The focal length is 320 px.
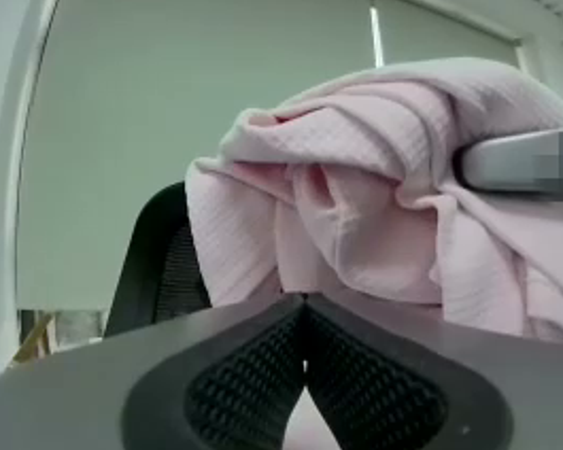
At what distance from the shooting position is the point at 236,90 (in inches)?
55.46

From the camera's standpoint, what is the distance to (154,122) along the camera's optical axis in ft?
4.238

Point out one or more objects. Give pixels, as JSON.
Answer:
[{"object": "clothing", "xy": [387, 206]}]

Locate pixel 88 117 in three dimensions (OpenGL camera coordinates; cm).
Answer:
(-82.1, 40.8, -118.9)

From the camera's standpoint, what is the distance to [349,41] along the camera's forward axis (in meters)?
1.604

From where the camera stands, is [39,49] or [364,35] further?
[364,35]

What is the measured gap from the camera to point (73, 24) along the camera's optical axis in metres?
1.117

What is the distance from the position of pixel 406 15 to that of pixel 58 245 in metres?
2.363

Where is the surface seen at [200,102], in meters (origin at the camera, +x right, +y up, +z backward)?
(-0.375, 0.538, -1.356)

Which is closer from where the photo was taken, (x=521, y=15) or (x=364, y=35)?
(x=364, y=35)

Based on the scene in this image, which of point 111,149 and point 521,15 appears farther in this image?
point 521,15

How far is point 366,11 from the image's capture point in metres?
1.638

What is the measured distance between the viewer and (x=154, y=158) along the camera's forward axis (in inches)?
51.40

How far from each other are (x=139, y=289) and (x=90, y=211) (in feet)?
3.815

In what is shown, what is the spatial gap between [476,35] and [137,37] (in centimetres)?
250.7

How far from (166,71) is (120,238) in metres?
0.757

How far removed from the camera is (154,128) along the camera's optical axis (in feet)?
4.246

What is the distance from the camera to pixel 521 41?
7.110 feet
